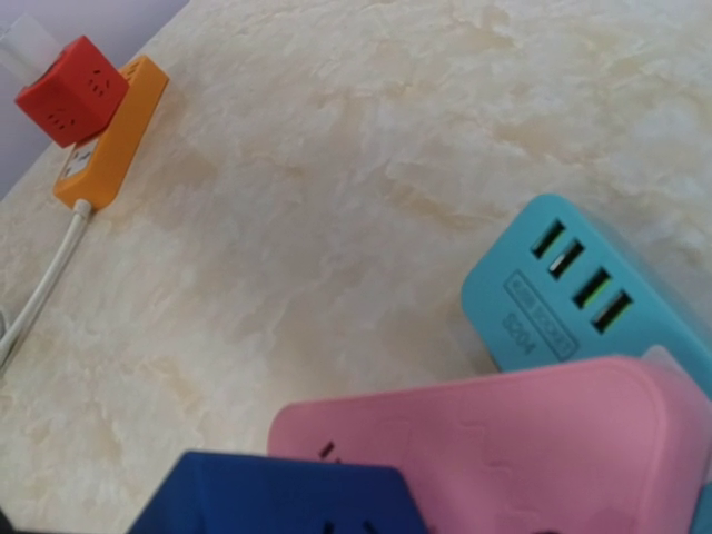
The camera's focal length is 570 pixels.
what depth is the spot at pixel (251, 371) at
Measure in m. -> The camera is 0.251m from the spot at pixel (251, 371).
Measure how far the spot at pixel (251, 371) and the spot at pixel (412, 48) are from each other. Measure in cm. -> Around 21.1cm.
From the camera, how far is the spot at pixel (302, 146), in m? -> I'd estimate 0.328m.
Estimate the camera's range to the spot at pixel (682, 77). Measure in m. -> 0.219m or so.
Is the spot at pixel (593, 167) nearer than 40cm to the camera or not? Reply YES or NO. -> YES
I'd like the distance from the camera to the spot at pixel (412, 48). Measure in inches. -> About 12.9in from the camera.
